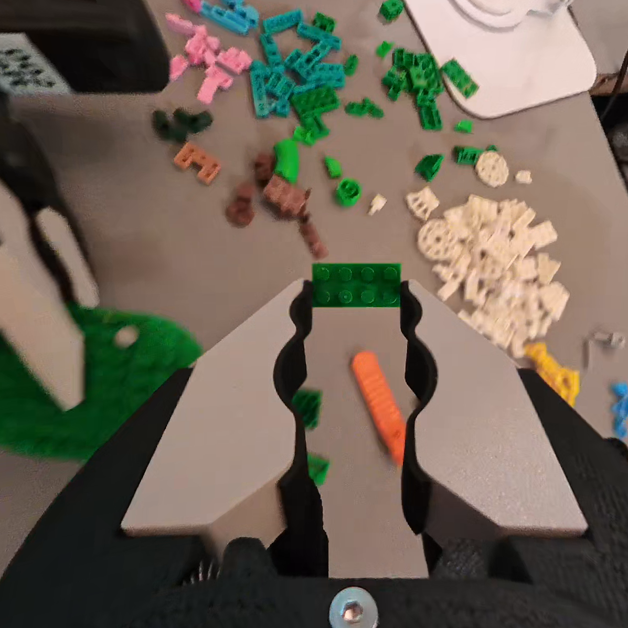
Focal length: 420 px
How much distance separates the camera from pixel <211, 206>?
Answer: Roughly 27.1 centimetres.
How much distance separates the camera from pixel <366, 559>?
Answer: Roughly 24.2 centimetres.
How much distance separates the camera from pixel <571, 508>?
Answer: Roughly 6.1 centimetres.
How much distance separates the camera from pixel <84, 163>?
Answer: Roughly 26.2 centimetres.
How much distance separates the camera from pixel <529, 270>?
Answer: Roughly 30.0 centimetres.
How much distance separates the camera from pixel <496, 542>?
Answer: Roughly 6.0 centimetres.
